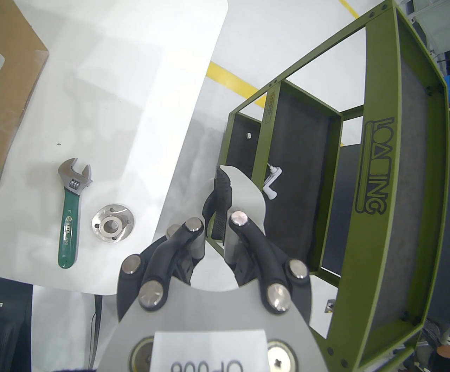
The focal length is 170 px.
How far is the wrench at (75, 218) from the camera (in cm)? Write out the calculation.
Real size ≈ 14.9 cm
Edge pixels: (75, 157), (75, 260)
Size in the image = 260 - 157 = 103 px
Depth = focal length * real size / size in the image = 170 * 14.9 / 103 = 24.6 cm
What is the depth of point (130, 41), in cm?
25.9
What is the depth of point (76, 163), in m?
0.238
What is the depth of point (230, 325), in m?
0.050
